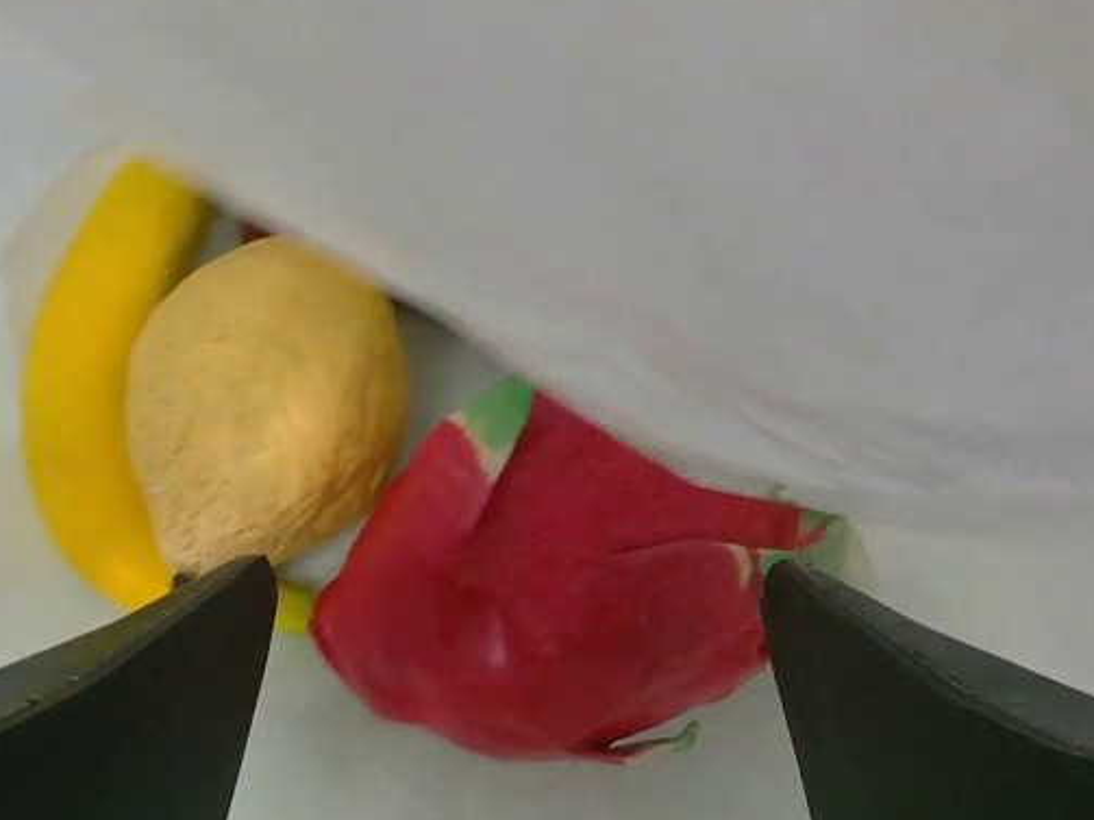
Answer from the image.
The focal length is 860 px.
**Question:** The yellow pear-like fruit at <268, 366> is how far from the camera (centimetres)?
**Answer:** 21.0

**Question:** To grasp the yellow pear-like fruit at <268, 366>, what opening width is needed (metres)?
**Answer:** 0.072

